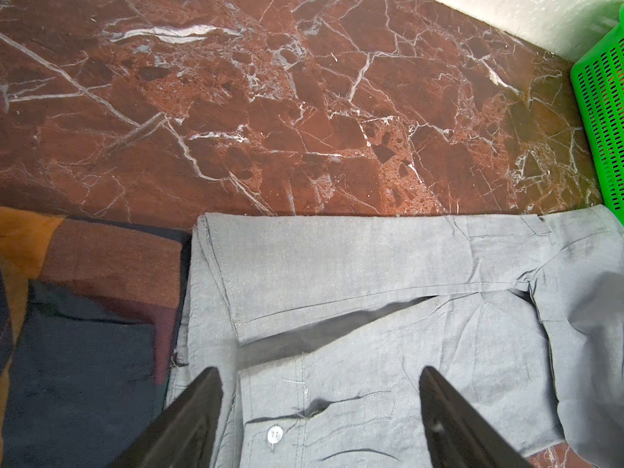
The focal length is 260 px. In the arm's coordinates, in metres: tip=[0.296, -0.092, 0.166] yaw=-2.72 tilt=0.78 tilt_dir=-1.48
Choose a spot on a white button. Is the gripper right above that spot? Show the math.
White button: at (274, 433)
Where the gripper would land: (265, 338)
Error right in the image ~ 0.008 m
Error up in the image ~ -0.064 m
Image right, in the arm's axes = (cos(yaw), sin(yaw)) = (cos(-2.72), sin(-2.72)) = (-0.912, -0.409)
Image up, in the arm's axes = (-sin(yaw), cos(yaw)) = (0.409, -0.912)
Move = error right * image right + error up * image up = 0.008 * (-0.912, -0.409) + (-0.064) * (0.409, -0.912) = (-0.033, 0.055) m
Goal = tip + move = (0.296, -0.092) + (-0.033, 0.055) = (0.263, -0.037) m
Length of the move = sqrt((-0.033)**2 + 0.055**2) = 0.064 m
Lined up (within 0.02 m)? 0.064 >= 0.02, so no
